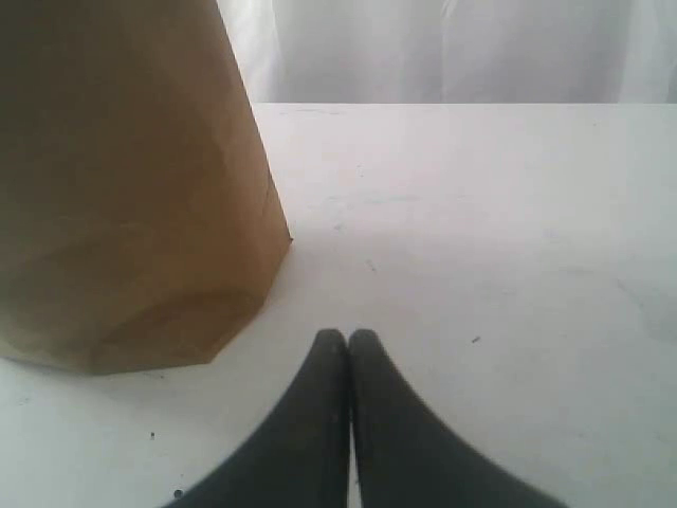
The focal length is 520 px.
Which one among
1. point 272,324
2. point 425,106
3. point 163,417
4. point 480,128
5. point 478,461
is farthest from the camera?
point 425,106

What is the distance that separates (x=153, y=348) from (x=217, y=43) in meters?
0.18

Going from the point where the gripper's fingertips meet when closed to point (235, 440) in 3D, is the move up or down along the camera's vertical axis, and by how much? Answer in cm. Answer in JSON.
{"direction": "down", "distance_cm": 8.3}

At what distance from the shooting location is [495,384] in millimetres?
313

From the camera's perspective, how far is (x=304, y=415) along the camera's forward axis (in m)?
0.08

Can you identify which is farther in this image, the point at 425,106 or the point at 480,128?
the point at 425,106

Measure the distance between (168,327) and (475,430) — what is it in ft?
0.61

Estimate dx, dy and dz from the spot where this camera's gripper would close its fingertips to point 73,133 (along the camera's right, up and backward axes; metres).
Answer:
(-0.117, 0.076, -0.109)

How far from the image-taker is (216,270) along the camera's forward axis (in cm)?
31.9

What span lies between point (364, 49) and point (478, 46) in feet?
0.52

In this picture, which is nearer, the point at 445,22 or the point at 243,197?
the point at 243,197

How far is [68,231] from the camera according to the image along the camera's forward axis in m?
0.25

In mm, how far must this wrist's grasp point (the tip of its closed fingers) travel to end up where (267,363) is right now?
231

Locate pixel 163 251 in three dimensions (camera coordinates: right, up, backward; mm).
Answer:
(-95, -11, -287)

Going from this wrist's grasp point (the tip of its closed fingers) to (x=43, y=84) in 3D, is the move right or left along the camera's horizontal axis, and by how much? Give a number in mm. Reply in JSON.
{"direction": "left", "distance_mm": 120}

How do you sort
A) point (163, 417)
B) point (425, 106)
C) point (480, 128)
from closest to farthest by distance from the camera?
point (163, 417), point (480, 128), point (425, 106)

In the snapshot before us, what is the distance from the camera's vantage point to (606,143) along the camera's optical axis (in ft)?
1.86

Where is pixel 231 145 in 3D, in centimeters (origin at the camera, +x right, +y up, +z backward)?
(-6.0, 4.9, -29.7)

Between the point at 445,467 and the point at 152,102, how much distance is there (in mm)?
224

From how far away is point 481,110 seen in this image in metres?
0.68

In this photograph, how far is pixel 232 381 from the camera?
0.33m

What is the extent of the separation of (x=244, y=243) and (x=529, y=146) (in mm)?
379

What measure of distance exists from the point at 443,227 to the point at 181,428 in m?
0.27

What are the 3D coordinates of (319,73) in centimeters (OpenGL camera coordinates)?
(-2.6, 24.0, -79.4)

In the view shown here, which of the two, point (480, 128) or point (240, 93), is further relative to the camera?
point (480, 128)

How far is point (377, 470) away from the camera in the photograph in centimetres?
6.7

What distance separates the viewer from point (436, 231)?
1.491 feet
